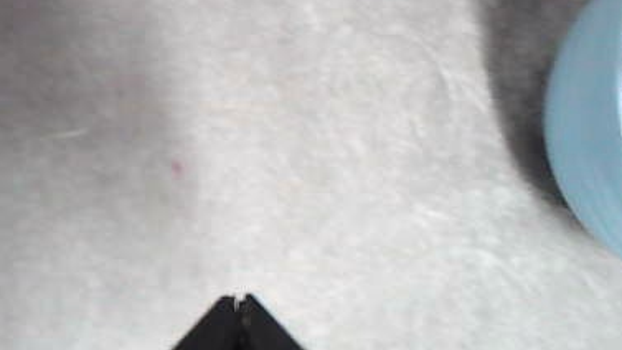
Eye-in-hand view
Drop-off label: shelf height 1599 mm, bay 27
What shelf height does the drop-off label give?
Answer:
1599 mm
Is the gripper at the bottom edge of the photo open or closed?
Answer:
The gripper looks closed, with its black tips together.
How far are you from the spot located at 586,134? Measure from the fingertips. I need it in metres. Answer in a sentence.
Answer:
The gap is 0.136 metres.
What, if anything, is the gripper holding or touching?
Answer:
The gripper doesn't appear to be holding or touching anything.
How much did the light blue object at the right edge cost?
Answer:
I can't tell its price from the photo.
